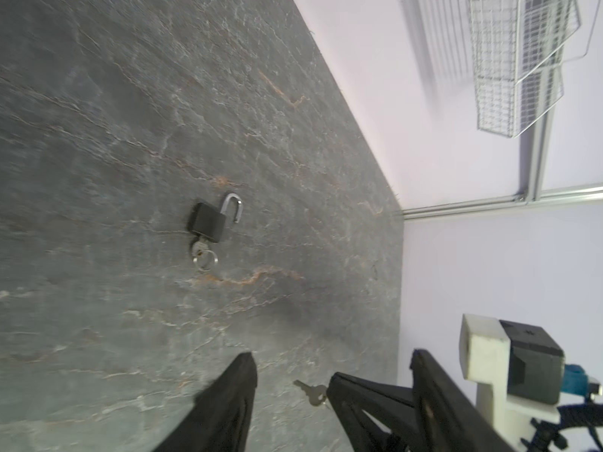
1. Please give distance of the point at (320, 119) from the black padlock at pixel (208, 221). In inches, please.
Best guess: 12.3 inches.
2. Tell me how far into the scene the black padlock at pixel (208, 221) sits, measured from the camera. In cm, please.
Roughly 26.5 centimeters.
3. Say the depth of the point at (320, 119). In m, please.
Close to 0.482 meters.
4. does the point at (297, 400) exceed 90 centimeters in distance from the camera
No
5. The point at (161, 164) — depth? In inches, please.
Its depth is about 9.7 inches.
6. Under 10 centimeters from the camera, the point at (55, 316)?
No
